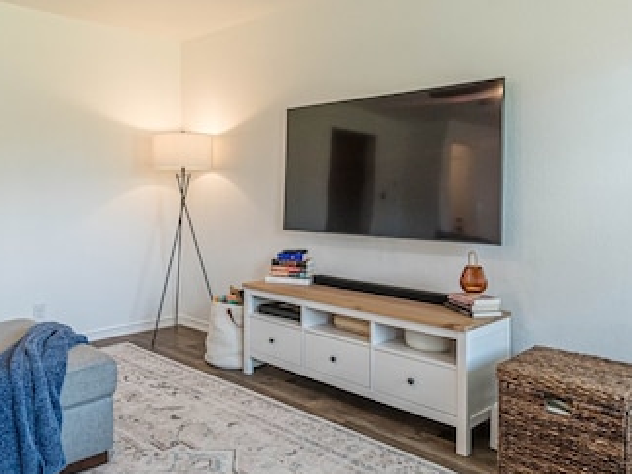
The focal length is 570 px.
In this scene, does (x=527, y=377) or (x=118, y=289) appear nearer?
(x=527, y=377)

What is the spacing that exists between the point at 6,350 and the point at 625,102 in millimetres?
2871

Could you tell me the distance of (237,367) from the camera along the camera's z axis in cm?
369

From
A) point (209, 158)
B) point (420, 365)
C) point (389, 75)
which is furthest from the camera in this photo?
point (209, 158)

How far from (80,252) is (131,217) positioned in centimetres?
50

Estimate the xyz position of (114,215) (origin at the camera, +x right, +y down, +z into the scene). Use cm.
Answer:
(-163, -18, 438)

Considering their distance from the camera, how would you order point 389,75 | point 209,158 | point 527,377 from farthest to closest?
point 209,158 → point 389,75 → point 527,377

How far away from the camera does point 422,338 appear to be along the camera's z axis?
9.48 ft

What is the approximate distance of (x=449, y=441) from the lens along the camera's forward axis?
279 centimetres

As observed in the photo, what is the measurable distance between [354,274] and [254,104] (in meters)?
1.49

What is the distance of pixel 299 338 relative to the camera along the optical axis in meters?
3.34

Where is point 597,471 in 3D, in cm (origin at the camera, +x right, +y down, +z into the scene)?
(99, 82, 222)

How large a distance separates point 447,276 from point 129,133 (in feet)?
9.00

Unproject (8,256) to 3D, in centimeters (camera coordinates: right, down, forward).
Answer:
(-217, 14, 379)

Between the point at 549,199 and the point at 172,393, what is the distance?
2.23m

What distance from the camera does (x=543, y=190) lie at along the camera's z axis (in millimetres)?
2854

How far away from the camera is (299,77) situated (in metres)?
3.84

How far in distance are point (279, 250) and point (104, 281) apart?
4.79 ft

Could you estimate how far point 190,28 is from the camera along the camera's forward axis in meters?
4.32

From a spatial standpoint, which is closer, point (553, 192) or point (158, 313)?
point (553, 192)

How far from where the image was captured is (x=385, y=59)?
340cm

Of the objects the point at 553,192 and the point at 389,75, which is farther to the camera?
the point at 389,75

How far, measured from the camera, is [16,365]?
2.07 metres
